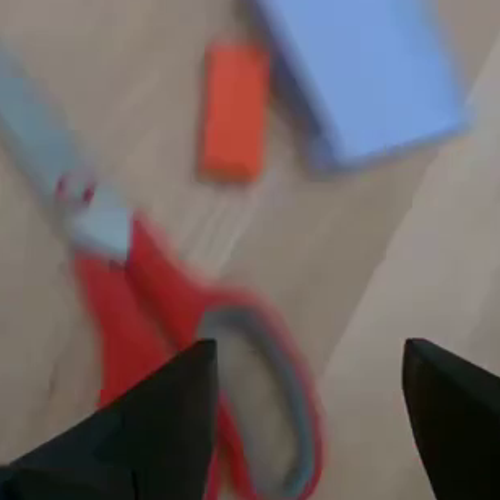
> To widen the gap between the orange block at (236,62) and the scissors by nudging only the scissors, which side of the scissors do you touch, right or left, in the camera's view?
Right.
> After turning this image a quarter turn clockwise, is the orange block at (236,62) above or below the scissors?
Below.
